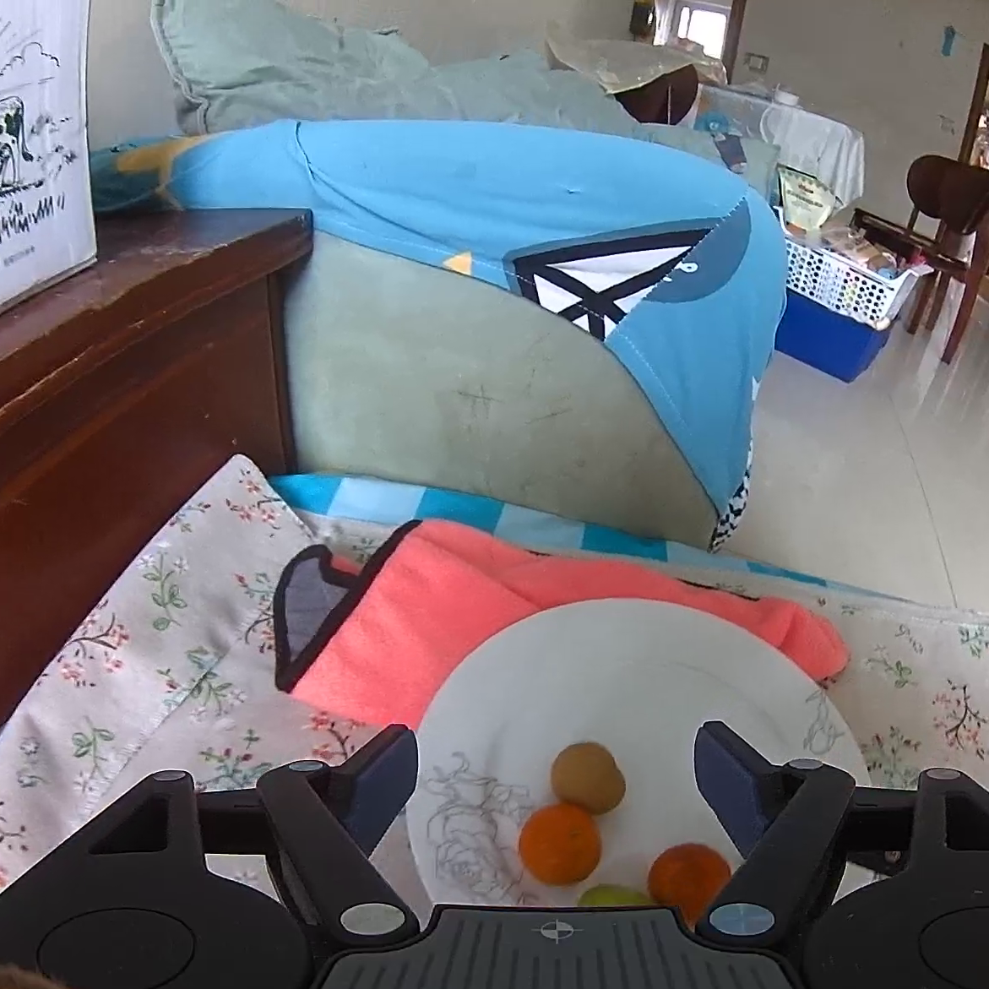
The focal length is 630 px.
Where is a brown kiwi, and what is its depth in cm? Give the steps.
Location: (589, 778)
Edge pixels: (553, 761), (624, 792)
Span in pixels = sqrt((624 - 553)**2 + (792 - 761)**2) = 77 px
Physical span ~ 3.1 cm
Distance from the camera = focal length * physical span / span in pixels = 630 * 3.1 / 77 = 25.4 cm
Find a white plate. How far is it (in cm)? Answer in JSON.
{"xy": [627, 668], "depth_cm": 29.7}
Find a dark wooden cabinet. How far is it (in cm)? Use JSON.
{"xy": [69, 372], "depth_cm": 19.5}
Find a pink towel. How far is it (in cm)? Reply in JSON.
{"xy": [424, 609], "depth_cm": 29.3}
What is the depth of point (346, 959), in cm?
5.1
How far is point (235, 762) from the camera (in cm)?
24.7
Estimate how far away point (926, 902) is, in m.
0.06
